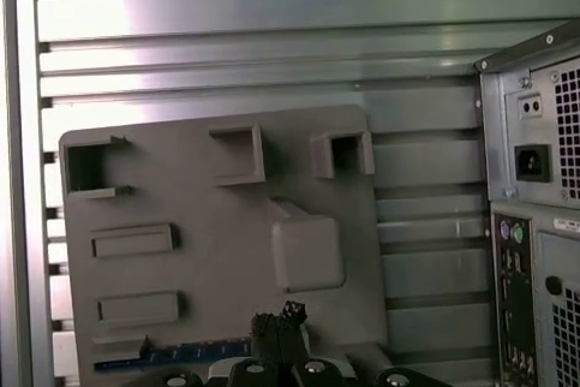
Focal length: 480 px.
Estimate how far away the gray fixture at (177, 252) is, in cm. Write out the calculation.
Actual size ≈ 21.8 cm
Opposite edges: (68, 264), (378, 232)
Apparent size = √((378 − 68)² + (264 − 232)²) = 312 px
Distance from the camera = focal length × actual size ÷ apparent size = 480 × 21.8 ÷ 312 = 33.5 cm
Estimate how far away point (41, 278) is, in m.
0.34
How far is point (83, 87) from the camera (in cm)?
34.1
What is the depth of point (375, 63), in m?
0.34
